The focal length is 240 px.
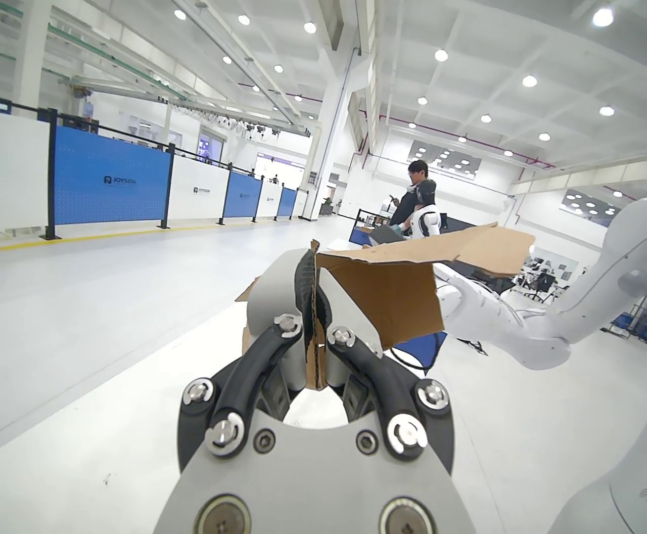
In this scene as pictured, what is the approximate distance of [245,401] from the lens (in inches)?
2.63

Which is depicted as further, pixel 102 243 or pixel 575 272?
pixel 575 272

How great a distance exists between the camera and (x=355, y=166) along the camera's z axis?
6.89m

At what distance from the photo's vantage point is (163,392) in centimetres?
39.8

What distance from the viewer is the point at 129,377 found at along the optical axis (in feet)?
1.32

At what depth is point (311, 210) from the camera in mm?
6274

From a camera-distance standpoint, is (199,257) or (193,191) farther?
(193,191)

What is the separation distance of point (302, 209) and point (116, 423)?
21.516ft

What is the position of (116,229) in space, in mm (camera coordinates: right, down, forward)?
(-2286, -503, 2690)

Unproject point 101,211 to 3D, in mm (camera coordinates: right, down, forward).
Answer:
(-2251, -652, 2436)

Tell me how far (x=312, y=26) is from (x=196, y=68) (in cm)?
301.9

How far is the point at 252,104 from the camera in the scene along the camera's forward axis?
6365mm

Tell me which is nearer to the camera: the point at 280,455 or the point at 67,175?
the point at 280,455

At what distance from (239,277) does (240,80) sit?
567.6 cm

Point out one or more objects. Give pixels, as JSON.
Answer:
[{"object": "carton", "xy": [389, 298]}]

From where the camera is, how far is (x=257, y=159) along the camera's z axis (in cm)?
649.9

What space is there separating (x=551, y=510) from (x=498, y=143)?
733.2cm

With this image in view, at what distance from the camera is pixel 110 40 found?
3902mm
